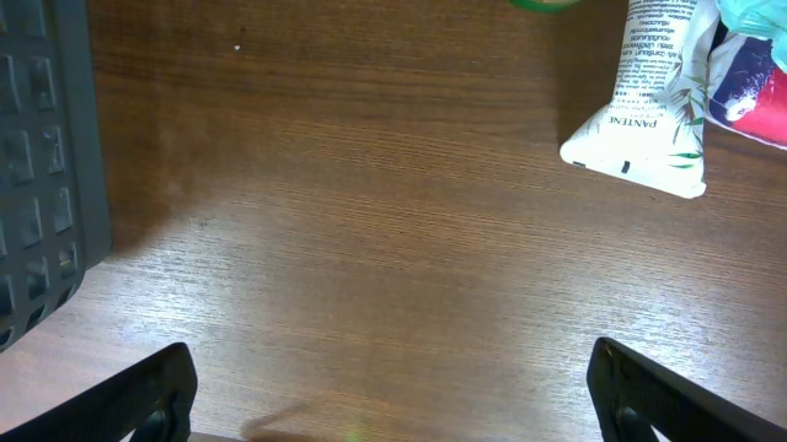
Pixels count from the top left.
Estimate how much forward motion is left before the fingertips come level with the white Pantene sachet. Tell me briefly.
Looks like 13.1 centimetres.
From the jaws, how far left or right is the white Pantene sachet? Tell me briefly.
12.6 centimetres to the right, more or less.
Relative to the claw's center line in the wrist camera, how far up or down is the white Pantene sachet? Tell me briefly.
Approximately 2.0 centimetres up.
